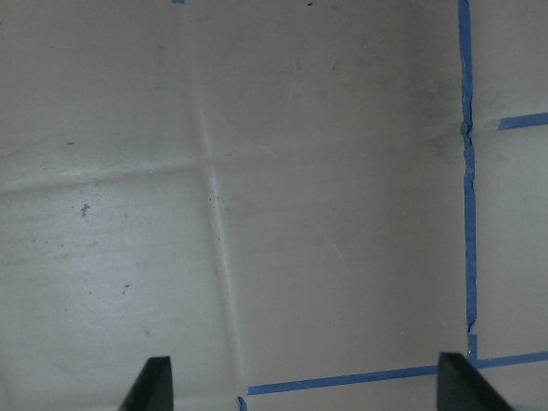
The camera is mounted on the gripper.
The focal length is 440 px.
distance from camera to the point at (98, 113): 39.1cm.
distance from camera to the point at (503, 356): 44.3cm.
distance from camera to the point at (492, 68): 38.8cm.
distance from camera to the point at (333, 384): 44.7cm.
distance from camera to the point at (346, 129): 39.7cm.
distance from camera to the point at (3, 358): 43.7cm.
